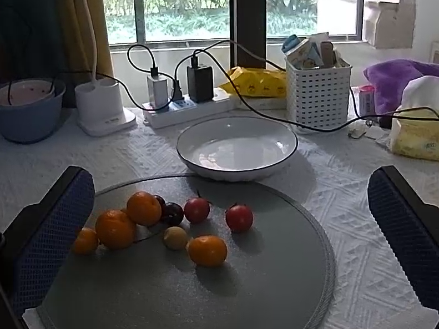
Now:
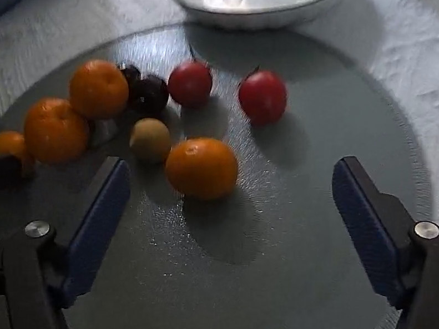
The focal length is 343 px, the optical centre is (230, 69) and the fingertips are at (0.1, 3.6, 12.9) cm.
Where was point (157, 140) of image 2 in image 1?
[180, 237]
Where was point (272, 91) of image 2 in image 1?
[244, 215]
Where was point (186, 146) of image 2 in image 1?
[200, 238]
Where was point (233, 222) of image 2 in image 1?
[223, 278]
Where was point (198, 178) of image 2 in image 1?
[207, 254]
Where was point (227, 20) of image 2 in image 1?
[216, 174]
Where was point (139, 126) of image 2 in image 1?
[170, 229]
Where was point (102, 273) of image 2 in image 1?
[147, 300]
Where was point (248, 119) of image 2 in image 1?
[230, 230]
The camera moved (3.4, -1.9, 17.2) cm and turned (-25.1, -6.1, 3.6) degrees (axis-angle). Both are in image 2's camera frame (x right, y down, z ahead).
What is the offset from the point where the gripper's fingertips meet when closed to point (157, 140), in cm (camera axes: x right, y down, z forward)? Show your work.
In image 1: (180, 237)
Lens distortion: large, but it mostly cancels out here
With the camera's turn undone = (180, 237) rotated by (25.1, 6.1, -3.6) degrees = (226, 76)
Parallax in x = 226 - 157 = 69 px
Pixels from centre = 226 - 230 = -4 px
Depth = (focal length × move right - pixels from centre × move ahead) / parallax = (343 × 3.4 - (-4) × 17.2) / 69 = (1166.2 - (-68.8)) / 69 = 1235 / 69 = 17.9 cm
Right of the camera ≈ -4.0 cm
Down from the camera ≈ 3.9 cm
Offset = (right, down, depth) - fingertips = (-4.0, 3.9, 17.9) - (0.1, 3.6, 12.9) = (-4.1, 0.3, 5.0) cm
Between the fingers? no
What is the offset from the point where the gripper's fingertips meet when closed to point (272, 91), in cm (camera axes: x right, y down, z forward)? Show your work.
In image 1: (244, 215)
Lens distortion: too large to triangulate
Depth by eye ≈ 19.7 cm
Right of the camera = (x - centre x) × depth / focal length = (272 - 230) × 19.7 / 343 = 2.4 cm
Down from the camera = (y - centre y) × depth / focal length = (91 - 69) × 19.7 / 343 = 1.3 cm
Offset = (right, down, depth) - fingertips = (2.4, 1.3, 19.7) - (0.1, 3.6, 12.9) = (2.3, -2.3, 6.8) cm
Between the fingers? no
